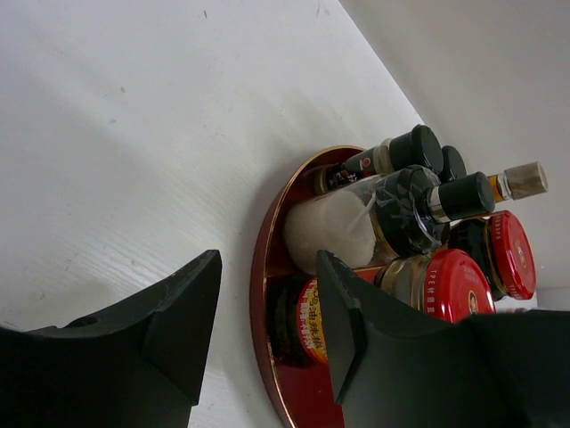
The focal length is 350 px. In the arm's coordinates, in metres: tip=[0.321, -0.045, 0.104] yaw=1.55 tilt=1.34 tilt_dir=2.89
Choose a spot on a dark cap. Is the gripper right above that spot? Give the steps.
Dark cap: at (468, 196)
Where the gripper would land: (168, 284)
Offset right in the picture ≈ 0.102 m
Offset up in the picture ≈ 0.042 m
Picture right, in the arm's axes = (cos(yaw), sin(yaw)) = (cos(1.55), sin(1.55)) = (0.021, 1.000)
Picture up, in the arm's axes = (-sin(yaw), cos(yaw)) = (-1.000, 0.021)
Move = offset right × picture right + offset up × picture up = 0.102 × (0.021, 1.000) + 0.042 × (-1.000, 0.021) = (-0.040, 0.103) m
Goal = tip + move = (0.321, -0.045) + (-0.040, 0.103) = (0.281, 0.058) m
Distance to move = √((-0.040)² + 0.103²) = 0.110 m
Lined up (within 0.02 m)? 0.110 ≥ 0.02, so no
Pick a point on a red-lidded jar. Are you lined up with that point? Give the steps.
Red-lidded jar: at (495, 241)
Where the gripper would land: (168, 284)
Offset right in the picture ≈ 0.171 m
Offset up in the picture ≈ 0.033 m
Picture right, in the arm's axes = (cos(yaw), sin(yaw)) = (cos(1.55), sin(1.55)) = (0.021, 1.000)
Picture up, in the arm's axes = (-sin(yaw), cos(yaw)) = (-1.000, 0.021)
Move = offset right × picture right + offset up × picture up = 0.171 × (0.021, 1.000) + 0.033 × (-1.000, 0.021) = (-0.029, 0.172) m
Goal = tip + move = (0.321, -0.045) + (-0.029, 0.172) = (0.292, 0.127) m
Distance to move = √((-0.029)² + 0.172²) = 0.174 m
Lined up (within 0.02 m)? 0.174 ≥ 0.02, so no
